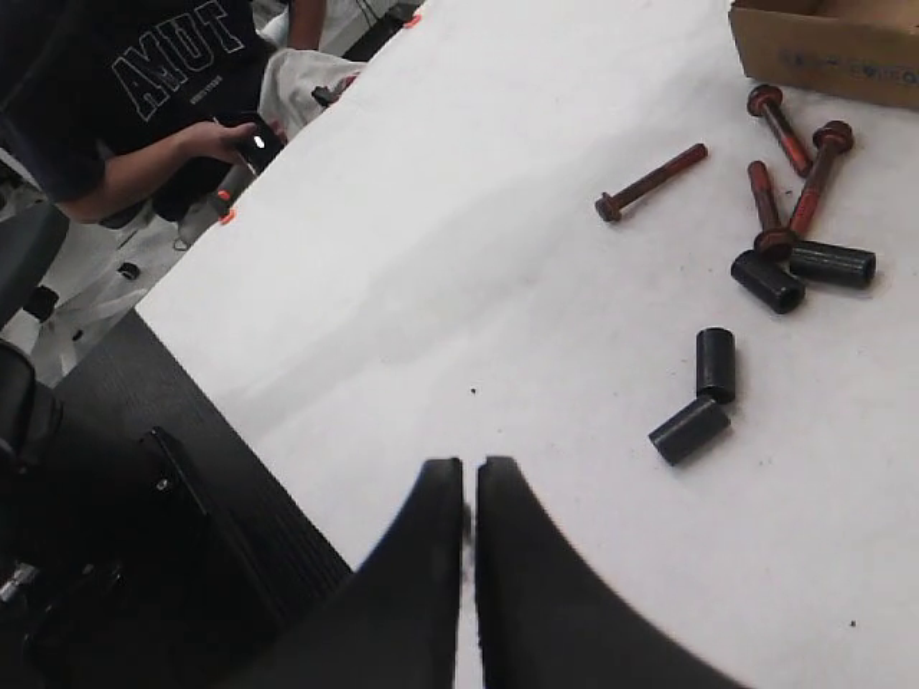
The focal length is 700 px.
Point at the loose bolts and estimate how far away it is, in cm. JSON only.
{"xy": [654, 181], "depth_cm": 43.2}
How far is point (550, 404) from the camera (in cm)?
38.4
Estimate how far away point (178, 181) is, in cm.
116.1
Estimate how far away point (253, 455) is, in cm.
48.5
